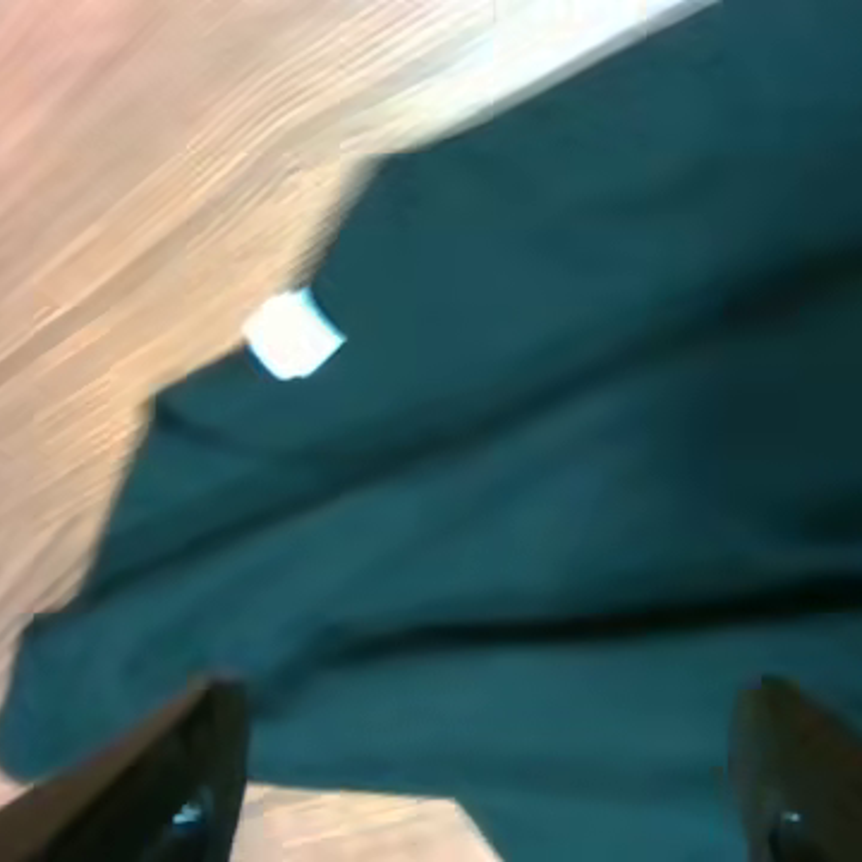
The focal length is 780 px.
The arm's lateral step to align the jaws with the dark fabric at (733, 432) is 0.100 m to the right.
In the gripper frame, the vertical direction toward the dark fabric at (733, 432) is down.
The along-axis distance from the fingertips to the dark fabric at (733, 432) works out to 0.218 m.
